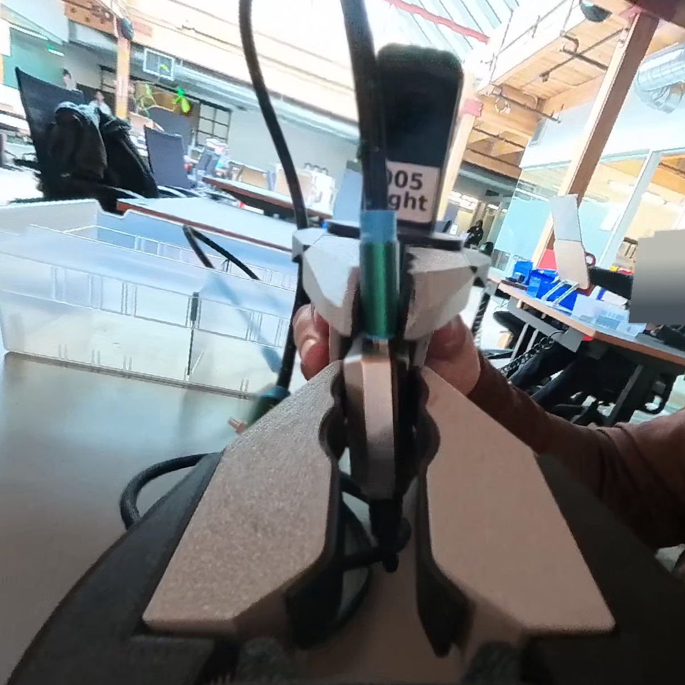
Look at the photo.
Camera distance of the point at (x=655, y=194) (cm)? 487.2 centimeters
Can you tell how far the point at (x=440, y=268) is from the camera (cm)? 16.0 centimeters
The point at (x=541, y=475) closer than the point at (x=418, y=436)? yep
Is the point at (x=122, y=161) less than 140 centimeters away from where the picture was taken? nope
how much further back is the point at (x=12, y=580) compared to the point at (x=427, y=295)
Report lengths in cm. 4.4 centimeters
